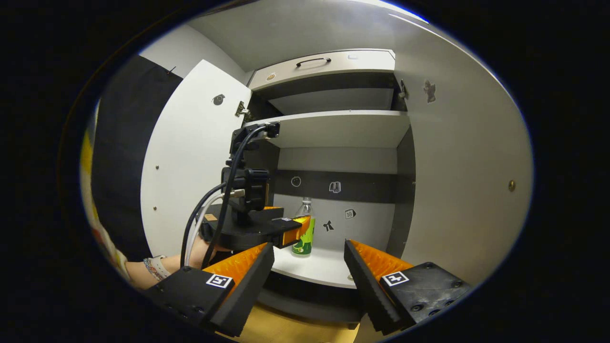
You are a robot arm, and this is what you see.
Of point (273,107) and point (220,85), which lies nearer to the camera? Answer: Point (220,85)
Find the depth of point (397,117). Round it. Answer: 28 centimeters
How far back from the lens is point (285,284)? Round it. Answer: 45 centimeters
